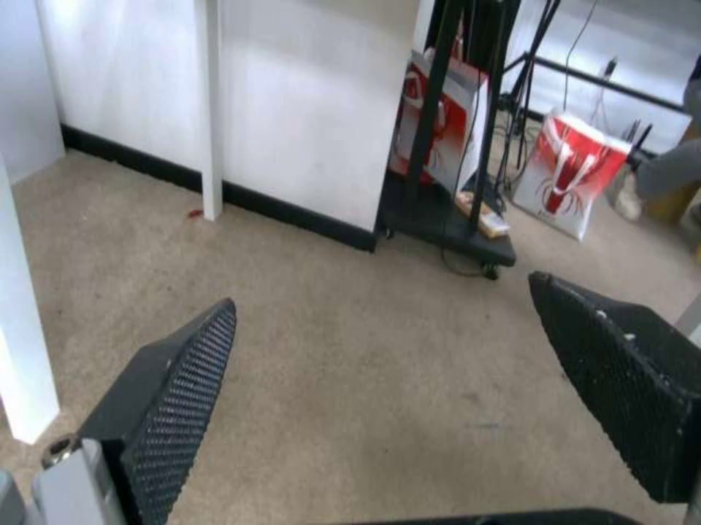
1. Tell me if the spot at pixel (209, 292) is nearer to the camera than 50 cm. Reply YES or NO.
NO
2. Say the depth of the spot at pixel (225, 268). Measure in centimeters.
81.0
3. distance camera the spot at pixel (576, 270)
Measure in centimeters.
123.7
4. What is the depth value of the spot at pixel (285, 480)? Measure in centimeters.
53.3
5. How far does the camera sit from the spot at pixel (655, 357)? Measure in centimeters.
7.3
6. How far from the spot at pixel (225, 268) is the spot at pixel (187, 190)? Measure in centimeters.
28.8
